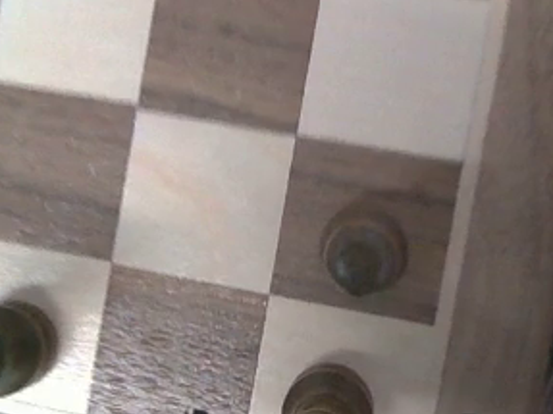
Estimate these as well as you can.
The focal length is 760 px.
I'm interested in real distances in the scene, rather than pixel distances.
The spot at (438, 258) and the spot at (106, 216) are 6.2 cm apart.
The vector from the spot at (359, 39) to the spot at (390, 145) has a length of 2.0 cm.
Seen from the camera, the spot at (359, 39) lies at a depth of 13.6 cm.
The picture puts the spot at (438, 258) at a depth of 13.5 cm.
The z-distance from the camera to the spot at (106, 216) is 14.4 cm.
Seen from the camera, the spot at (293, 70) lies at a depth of 13.8 cm.
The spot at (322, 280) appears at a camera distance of 13.8 cm.
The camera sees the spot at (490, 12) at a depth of 13.3 cm.
